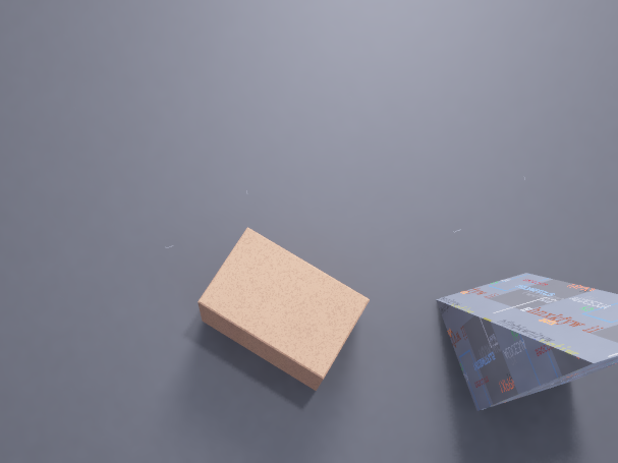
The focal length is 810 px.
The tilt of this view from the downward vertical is 19°.
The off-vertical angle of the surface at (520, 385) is 0°.
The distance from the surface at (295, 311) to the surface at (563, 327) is 5.7 in.
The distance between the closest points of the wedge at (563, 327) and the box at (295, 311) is 2.0 in.
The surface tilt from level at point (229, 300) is 0°.
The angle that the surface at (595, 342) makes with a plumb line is 23°.
